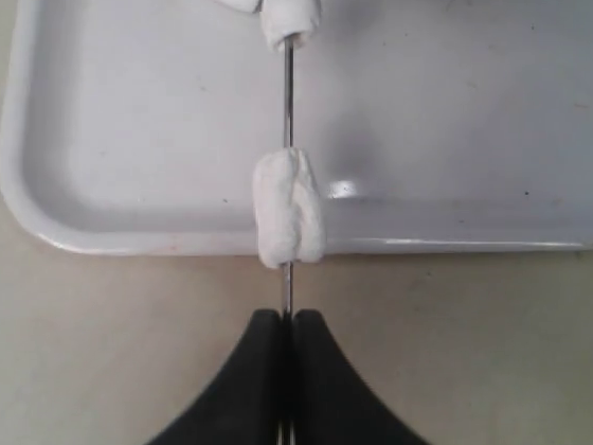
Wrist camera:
> Estimate how far from the lens the spot at pixel (x=11, y=264) is.
Maybe 15.3 cm.
> In this picture, how far from the camera is the spot at pixel (x=340, y=3)?
Estimated at 19.2 cm.
> Which has the lower depth value, the spot at pixel (x=280, y=30) or the spot at pixel (x=391, y=85)?
The spot at pixel (x=280, y=30).
> camera to the spot at pixel (x=415, y=135) distance pls
The camera is 18.5 cm from the spot at pixel (x=415, y=135).
> dist the spot at pixel (x=81, y=27) to the spot at pixel (x=391, y=85)?
Around 10.8 cm, point to point.
> Tell me if the spot at pixel (x=81, y=27) is beyond 30 cm from the camera. True or false?
false
> Less than 20 cm from the camera: is that where the spot at pixel (x=273, y=42) is? True or false?
true
> Please compute the straight-line distance between the spot at pixel (x=340, y=3) and the spot at pixel (x=280, y=30).
~8.4 cm
